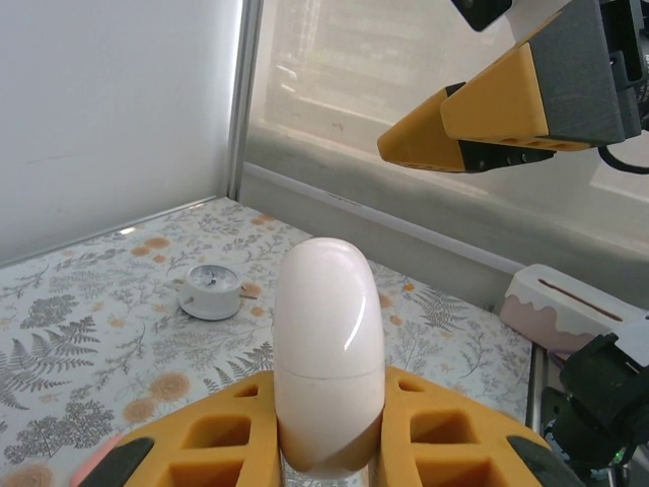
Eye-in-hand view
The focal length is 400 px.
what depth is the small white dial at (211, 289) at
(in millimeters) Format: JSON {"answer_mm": 541}
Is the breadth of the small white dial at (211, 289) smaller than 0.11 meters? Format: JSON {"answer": true}
